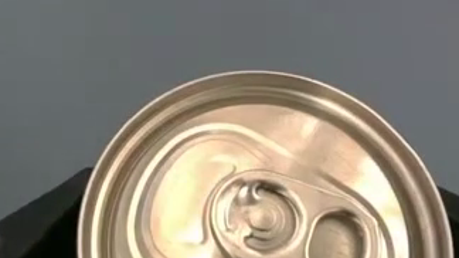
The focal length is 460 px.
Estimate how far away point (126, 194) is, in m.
0.080
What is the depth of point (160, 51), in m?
0.306
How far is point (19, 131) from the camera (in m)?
0.275
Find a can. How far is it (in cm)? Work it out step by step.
Position in the image: (265, 250)
Opposite edges: (80, 218), (445, 218)
Size in the image = 445 - 80 = 365 px
Physical size ≈ 6.3 cm
Distance = focal length × physical size / size in the image = 460 × 6.3 / 365 = 7.9 cm
